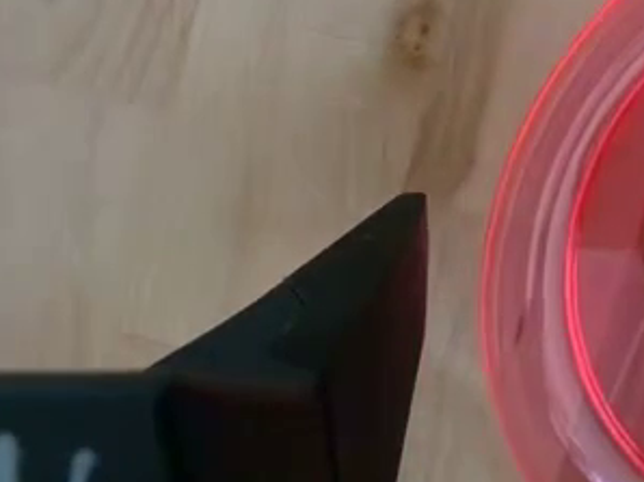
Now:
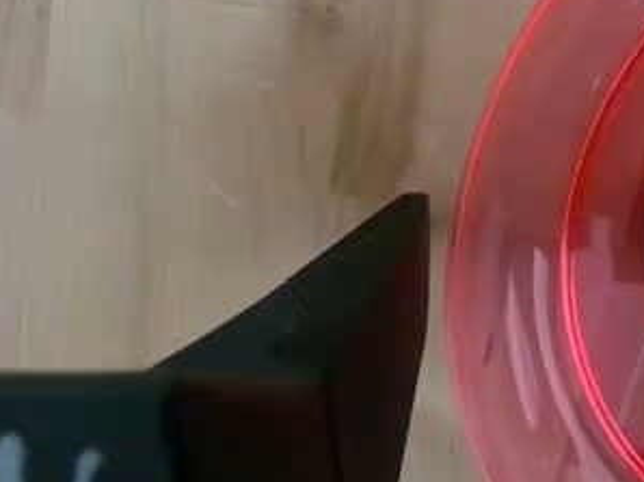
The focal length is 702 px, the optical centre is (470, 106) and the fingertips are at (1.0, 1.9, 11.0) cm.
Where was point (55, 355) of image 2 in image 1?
[154, 322]
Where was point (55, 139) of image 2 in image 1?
[181, 136]
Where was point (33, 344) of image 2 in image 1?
[138, 311]
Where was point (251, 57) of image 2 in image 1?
[351, 80]
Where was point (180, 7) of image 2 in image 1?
[298, 36]
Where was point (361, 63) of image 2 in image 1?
[439, 91]
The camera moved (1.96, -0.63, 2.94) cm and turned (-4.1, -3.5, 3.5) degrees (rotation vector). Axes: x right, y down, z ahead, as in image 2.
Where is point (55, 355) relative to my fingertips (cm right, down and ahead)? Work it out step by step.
Match in image 1: (154, 322)
Lens distortion: small
With the camera's turn undone = (154, 322) rotated by (4.1, 3.5, -3.5) degrees = (221, 280)
Parallax in x = 221 − 55 = 166 px
Pixels from centre = 221 − 470 = -249 px
Depth = (focal length × move right − pixels from centre × move ahead) ÷ parallax = (702 × 1.96 − (-249) × 2.94) ÷ 166 = (1375.92 − (-732.06)) ÷ 166 = 2107.98 ÷ 166 = 12.7 cm
Right of the camera = (x − centre x) × depth ÷ focal length = (55 − 470) × 12.7 ÷ 702 = -7.5 cm
Down from the camera = (y − centre y) × depth ÷ focal length = (355 − 106) × 12.7 ÷ 702 = 4.5 cm
From the fingertips = (right, down, depth) − fingertips = (-7.5, 4.5, 12.7) − (1.0, 1.9, 11.0) = (-8.5, 2.6, 1.7) cm
Between the fingers? no
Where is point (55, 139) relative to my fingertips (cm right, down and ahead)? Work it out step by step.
Match in image 1: (181, 136)
Lens distortion: small
With the camera's turn undone = (181, 136) rotated by (4.1, 3.5, -3.5) degrees = (231, 102)
Parallax in x = 231 − 55 = 176 px
Pixels from centre = 231 − 470 = -239 px
Depth = (focal length × move right − pixels from centre × move ahead) ÷ parallax = (702 × 1.96 − (-239) × 2.94) ÷ 176 = (1375.92 − (-702.66)) ÷ 176 = 2078.58 ÷ 176 = 11.8 cm
Right of the camera = (x − centre x) × depth ÷ focal length = (55 − 470) × 11.8 ÷ 702 = -7.0 cm
Down from the camera = (y − centre y) × depth ÷ focal length = (139 − 106) × 11.8 ÷ 702 = 0.6 cm
From the fingertips = (right, down, depth) − fingertips = (-7.0, 0.6, 11.8) − (1.0, 1.9, 11.0) = (-8.0, -1.3, 0.8) cm
Between the fingers? no
